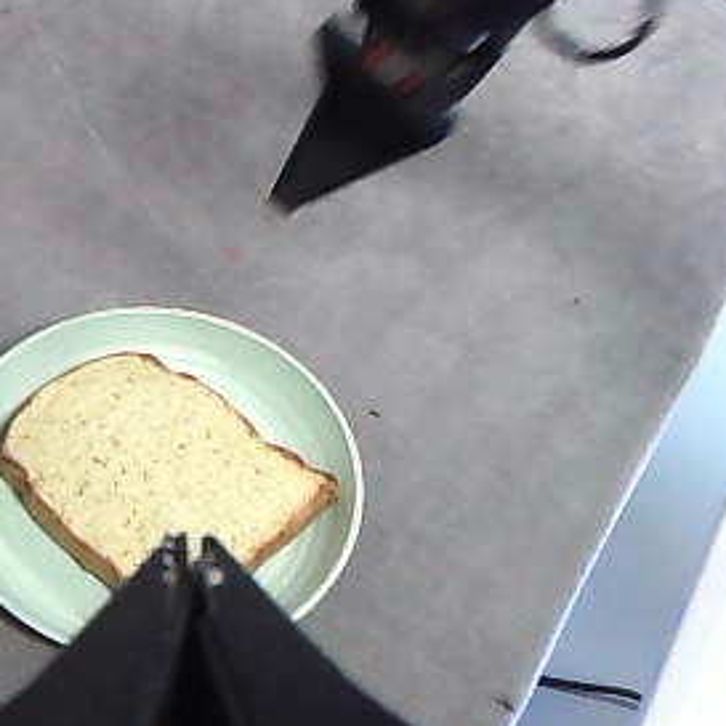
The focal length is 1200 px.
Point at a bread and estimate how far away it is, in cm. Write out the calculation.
Position in the image: (126, 453)
Edge pixels: (35, 395), (261, 559)
Span in the image = sqrt((261 - 35)^2 + (559 - 395)^2) = 279 px
Real span ≈ 14.2 cm
Depth = focal length * real span / span in the image = 1200 * 14.2 / 279 = 61.1 cm
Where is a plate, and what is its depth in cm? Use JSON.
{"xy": [19, 565], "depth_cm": 55.5}
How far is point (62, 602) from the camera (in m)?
0.545
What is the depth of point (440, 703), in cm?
53.8
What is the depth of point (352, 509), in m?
0.592
